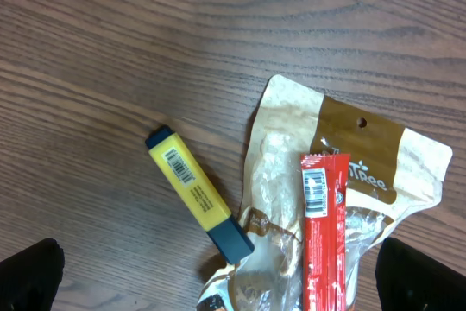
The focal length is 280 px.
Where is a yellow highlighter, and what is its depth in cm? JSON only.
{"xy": [172, 155], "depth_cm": 20.4}
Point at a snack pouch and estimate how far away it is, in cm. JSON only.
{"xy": [306, 123], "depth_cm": 20.3}
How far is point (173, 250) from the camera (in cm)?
23.7
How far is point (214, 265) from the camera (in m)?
0.241
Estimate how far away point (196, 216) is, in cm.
21.0
